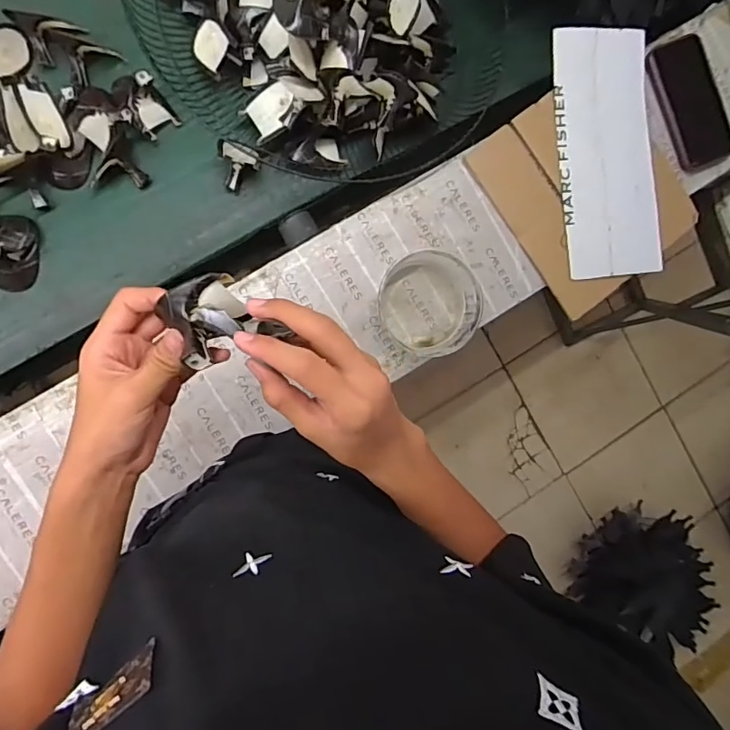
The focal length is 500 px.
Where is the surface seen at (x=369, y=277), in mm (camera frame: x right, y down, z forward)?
(5, -104, 601)

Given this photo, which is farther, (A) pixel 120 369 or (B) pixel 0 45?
(B) pixel 0 45

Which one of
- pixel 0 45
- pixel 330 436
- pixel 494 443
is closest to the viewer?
pixel 330 436

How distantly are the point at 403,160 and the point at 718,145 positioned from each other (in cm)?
41.7

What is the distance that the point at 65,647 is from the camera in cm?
35.6

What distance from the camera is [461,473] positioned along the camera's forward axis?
1506mm

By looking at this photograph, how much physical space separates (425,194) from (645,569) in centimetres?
148.5

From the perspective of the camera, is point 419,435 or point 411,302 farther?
point 411,302

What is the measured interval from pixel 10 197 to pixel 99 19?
222 mm

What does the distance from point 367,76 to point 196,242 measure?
10.80 inches

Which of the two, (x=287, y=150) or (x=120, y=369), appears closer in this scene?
(x=120, y=369)

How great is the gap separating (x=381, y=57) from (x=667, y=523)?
5.212 feet

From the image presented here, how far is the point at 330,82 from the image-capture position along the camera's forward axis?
1.793 feet

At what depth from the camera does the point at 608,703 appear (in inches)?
10.50

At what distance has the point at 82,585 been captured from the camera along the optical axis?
14.21 inches

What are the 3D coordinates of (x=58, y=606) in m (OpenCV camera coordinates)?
(-0.214, 0.168, 0.352)

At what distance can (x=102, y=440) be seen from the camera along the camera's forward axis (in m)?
0.332

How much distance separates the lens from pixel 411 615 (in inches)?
12.74

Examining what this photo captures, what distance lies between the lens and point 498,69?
24.23 inches

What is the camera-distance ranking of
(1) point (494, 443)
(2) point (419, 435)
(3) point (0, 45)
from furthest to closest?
(1) point (494, 443) > (3) point (0, 45) > (2) point (419, 435)

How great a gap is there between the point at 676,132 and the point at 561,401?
3.298 ft

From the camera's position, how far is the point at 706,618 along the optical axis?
63.88 inches

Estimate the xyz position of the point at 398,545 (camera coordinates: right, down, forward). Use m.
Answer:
(0.024, 0.133, 0.372)
